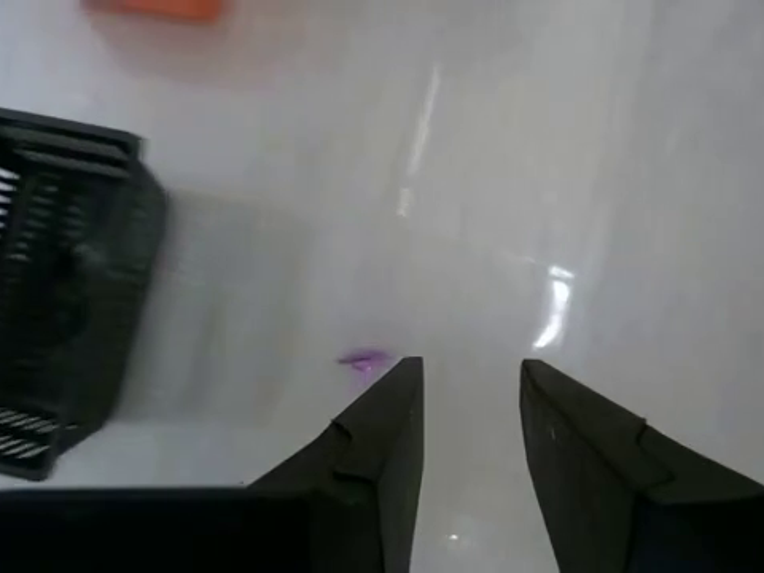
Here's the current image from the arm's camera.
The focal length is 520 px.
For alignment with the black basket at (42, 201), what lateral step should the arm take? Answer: 22.3 centimetres left
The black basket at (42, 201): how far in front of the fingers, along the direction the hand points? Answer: 18.5 centimetres
